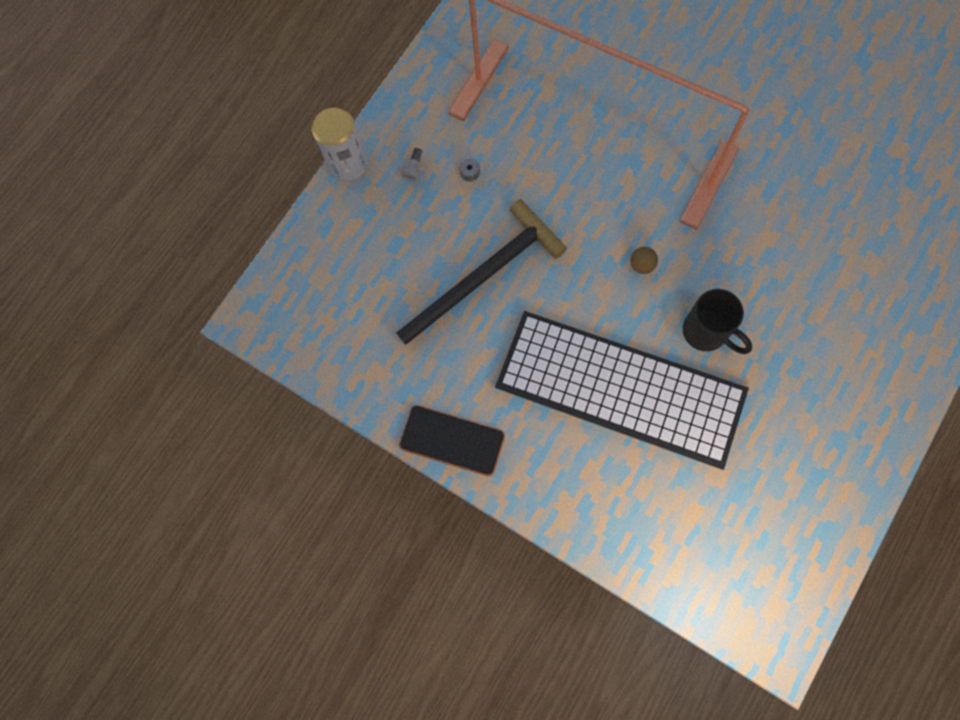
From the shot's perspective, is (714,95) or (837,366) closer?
(714,95)

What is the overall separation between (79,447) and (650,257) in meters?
1.601

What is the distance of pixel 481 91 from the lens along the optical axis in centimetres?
135.3

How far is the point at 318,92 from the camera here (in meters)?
2.308

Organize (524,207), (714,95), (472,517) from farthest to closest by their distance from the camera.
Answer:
(472,517) > (524,207) > (714,95)

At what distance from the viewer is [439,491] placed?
1.997 meters

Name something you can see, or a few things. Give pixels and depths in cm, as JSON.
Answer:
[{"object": "ball", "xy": [644, 260], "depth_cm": 122.3}, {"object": "hammer", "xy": [488, 269], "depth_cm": 125.0}]

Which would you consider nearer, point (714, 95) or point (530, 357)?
point (714, 95)

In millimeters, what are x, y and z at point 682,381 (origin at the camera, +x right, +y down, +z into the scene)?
(304, 32, 1199)

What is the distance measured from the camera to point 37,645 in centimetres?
195.0

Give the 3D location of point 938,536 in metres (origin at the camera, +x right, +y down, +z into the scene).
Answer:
(1.098, 0.423, 1.910)

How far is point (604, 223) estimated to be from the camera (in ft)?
4.220

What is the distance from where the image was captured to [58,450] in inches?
81.62

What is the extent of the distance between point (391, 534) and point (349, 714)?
0.422 meters

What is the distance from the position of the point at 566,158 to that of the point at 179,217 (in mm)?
1340

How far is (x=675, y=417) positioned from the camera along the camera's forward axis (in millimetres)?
1183

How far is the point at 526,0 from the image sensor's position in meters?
1.401

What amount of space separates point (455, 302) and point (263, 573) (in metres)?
1.071
